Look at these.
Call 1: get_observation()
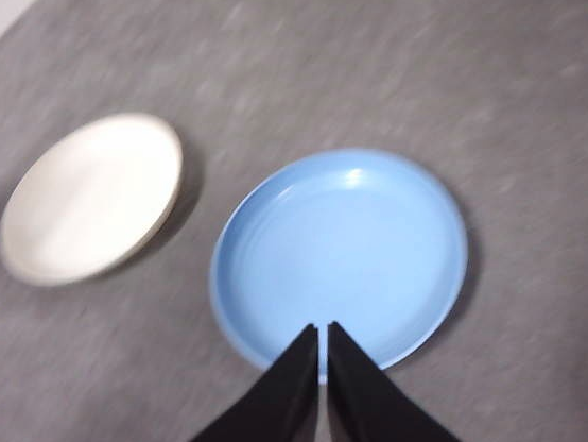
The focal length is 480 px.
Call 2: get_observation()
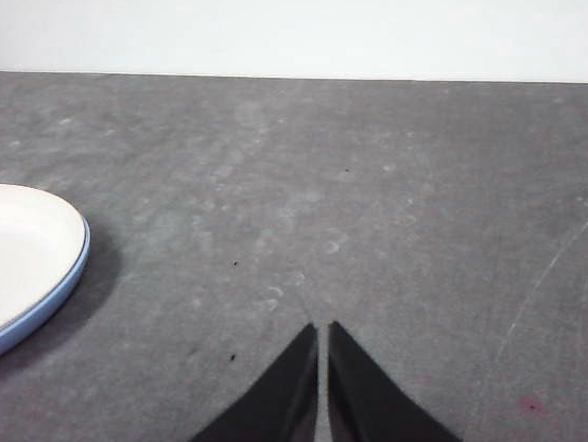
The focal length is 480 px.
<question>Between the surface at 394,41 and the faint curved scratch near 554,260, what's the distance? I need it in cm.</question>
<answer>43.2 centimeters</answer>
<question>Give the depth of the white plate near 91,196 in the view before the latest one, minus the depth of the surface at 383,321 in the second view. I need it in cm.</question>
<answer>23.1 centimeters</answer>
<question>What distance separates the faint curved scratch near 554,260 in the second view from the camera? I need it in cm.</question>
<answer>32.5 centimeters</answer>
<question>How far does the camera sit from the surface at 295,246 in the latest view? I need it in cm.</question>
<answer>35.8 centimeters</answer>
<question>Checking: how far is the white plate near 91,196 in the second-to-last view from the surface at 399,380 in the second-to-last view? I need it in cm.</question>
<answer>36.9 centimeters</answer>
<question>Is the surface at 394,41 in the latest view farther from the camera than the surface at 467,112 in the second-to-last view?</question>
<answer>yes</answer>
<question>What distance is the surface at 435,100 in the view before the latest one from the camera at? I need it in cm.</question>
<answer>44.9 centimeters</answer>
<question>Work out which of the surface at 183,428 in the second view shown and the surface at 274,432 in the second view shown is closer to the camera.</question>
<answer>the surface at 274,432 in the second view shown</answer>
